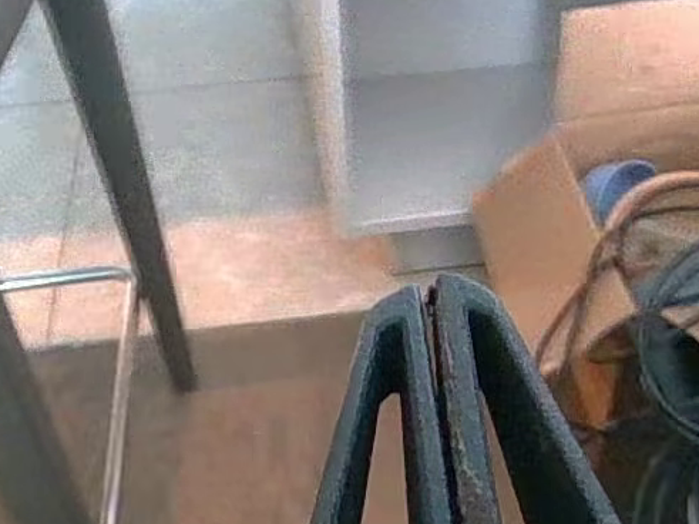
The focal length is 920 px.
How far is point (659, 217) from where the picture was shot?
92.0cm

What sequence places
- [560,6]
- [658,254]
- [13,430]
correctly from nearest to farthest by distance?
[13,430] → [658,254] → [560,6]

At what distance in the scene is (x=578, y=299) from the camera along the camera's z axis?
2.567 ft

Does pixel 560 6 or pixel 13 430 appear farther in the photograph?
pixel 560 6

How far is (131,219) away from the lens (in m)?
0.953

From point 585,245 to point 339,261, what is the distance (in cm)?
41.4

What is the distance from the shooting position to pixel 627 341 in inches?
29.74

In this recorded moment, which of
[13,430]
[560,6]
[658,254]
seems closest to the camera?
[13,430]

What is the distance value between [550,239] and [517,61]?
19.60 inches

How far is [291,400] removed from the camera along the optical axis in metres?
0.994

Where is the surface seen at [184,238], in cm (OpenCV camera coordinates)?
(-21.9, -2.8, 122.9)

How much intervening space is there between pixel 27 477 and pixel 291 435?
0.495m

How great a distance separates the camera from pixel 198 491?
0.904m

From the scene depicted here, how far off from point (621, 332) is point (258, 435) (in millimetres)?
398

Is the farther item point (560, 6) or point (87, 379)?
point (560, 6)

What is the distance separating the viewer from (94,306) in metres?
1.129

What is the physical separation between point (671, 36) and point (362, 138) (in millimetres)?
388

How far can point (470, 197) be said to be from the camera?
1055 mm

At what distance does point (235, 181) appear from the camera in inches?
52.11

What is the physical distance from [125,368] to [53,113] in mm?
671

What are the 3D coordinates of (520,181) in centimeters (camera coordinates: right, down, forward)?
(17.9, -8.2, 96.6)

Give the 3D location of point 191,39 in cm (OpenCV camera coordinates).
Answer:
(-28.1, -39.2, 167.6)
